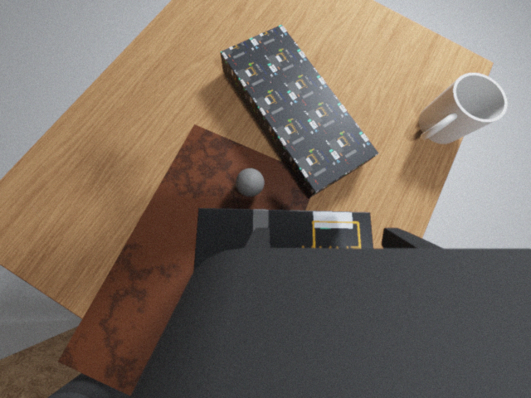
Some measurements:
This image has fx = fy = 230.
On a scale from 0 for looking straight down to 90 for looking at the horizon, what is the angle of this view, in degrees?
14
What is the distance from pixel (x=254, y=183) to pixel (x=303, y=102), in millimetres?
142
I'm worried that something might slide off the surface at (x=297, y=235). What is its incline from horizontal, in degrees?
0
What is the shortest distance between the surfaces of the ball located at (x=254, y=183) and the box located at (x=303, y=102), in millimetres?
44
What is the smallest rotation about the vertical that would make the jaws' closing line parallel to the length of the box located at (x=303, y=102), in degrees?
58
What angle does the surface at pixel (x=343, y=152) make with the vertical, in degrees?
90
